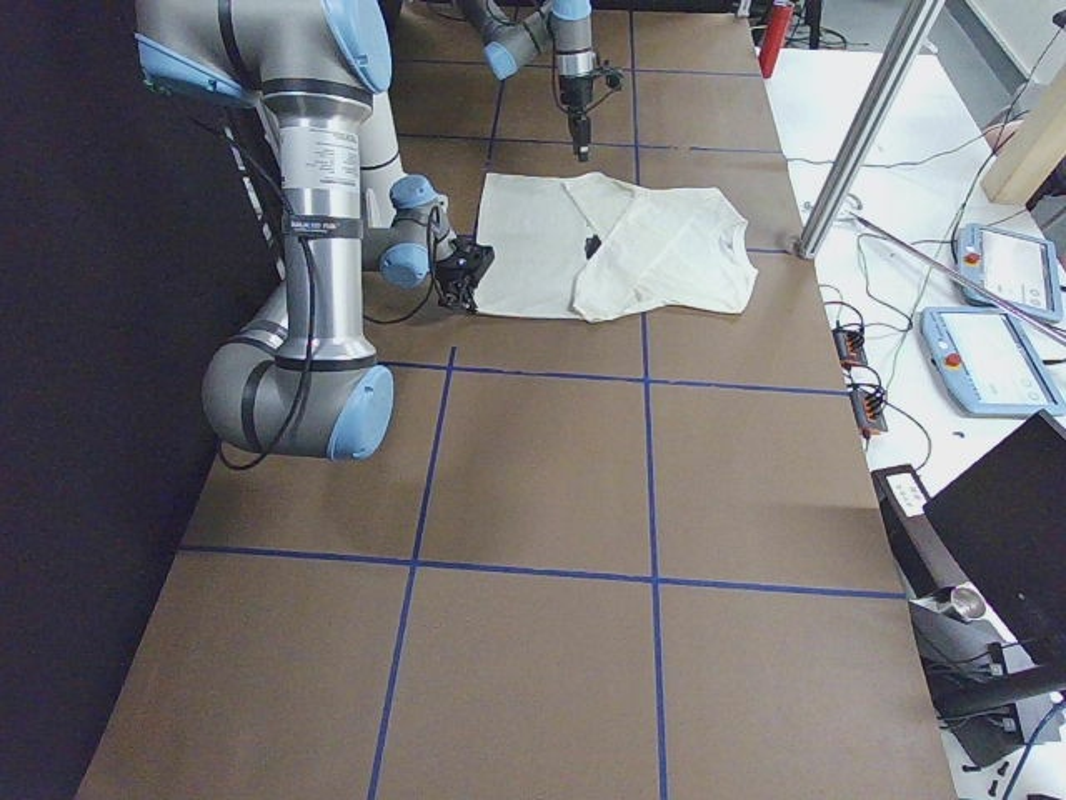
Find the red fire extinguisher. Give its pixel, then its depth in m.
(778, 25), 1.962 m
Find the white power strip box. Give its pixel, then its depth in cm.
(910, 495), 113.1 cm
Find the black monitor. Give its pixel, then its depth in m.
(1005, 517), 0.864 m
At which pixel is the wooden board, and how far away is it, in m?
(1033, 149), 1.589 m
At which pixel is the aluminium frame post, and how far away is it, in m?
(861, 125), 1.166 m
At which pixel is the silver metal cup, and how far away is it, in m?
(966, 600), 1.065 m
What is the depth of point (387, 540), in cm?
104.2
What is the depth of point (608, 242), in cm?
145.5
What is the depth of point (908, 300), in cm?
150.2
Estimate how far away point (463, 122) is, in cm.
176.4
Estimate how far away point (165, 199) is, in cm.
99.0
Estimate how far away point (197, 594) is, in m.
0.99
